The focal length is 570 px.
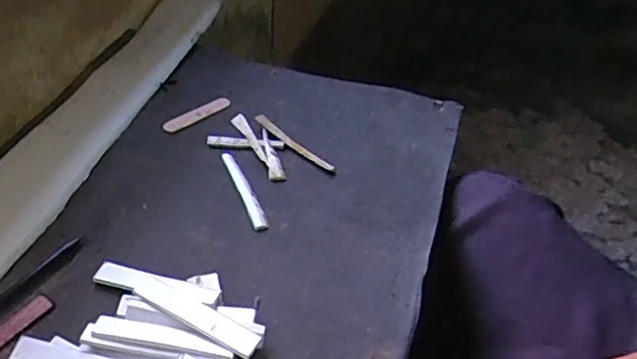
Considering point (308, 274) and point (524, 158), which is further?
point (524, 158)

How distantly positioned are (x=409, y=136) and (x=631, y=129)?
1.00m

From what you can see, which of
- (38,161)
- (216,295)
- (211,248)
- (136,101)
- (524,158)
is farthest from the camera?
(524,158)

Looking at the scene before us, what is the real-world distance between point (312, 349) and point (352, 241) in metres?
0.12

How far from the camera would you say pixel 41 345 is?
0.40 meters

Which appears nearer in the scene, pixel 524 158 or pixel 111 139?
pixel 111 139

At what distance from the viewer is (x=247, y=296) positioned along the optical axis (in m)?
0.46

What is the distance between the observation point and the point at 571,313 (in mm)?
503

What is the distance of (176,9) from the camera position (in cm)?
79.8

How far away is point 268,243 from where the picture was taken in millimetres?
509

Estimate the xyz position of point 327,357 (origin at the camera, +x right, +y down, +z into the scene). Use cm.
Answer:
(0.6, 13.4, 43.1)

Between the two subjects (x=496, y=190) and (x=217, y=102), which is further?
(x=217, y=102)

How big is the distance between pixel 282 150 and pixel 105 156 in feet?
0.60

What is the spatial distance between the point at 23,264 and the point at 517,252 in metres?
0.43

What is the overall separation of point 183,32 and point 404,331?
1.623 ft

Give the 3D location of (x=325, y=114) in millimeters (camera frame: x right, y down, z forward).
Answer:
(7, -75, 660)

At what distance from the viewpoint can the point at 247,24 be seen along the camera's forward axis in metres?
1.15

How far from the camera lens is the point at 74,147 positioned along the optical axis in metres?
0.57

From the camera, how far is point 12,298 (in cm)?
44.1

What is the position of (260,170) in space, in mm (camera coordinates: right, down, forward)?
(-59, -9, 572)

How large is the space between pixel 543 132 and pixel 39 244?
47.85 inches

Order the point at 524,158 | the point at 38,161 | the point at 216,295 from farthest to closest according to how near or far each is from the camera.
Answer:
the point at 524,158 → the point at 38,161 → the point at 216,295

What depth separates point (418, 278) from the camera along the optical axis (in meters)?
0.48
